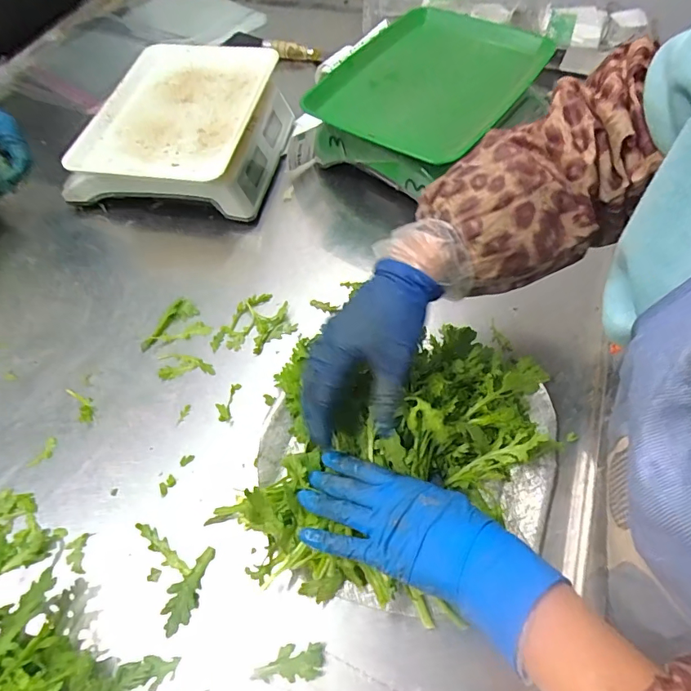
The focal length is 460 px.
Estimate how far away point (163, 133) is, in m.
0.590
